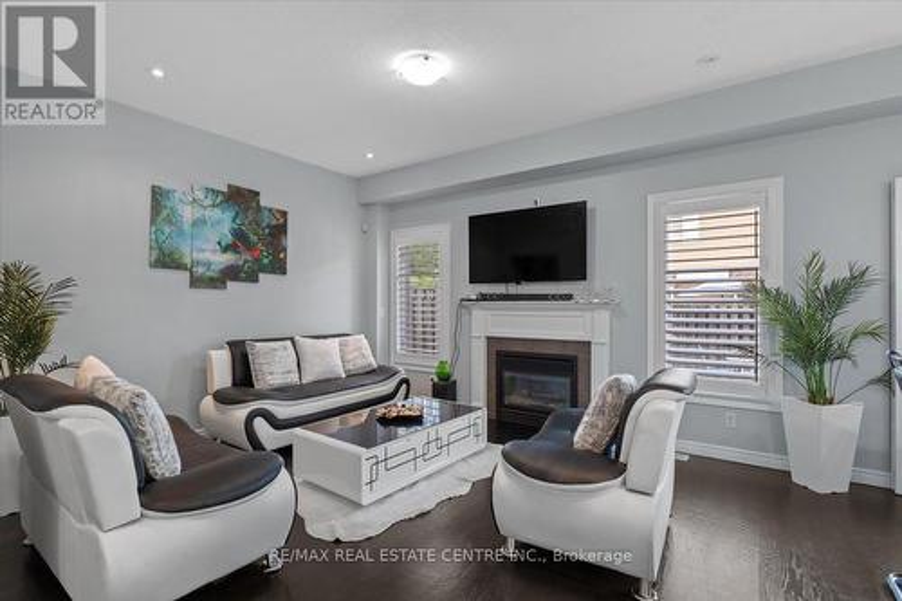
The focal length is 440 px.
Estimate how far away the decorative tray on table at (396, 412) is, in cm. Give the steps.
Edge pixels: (375, 414), (423, 412)
True size ≈ 37.8 cm
Apparent size = √((423 - 375)² + (414 - 412)²) = 48 px
Distance = focal length × true size / apparent size = 440 × 37.8 / 48 = 346.5 cm
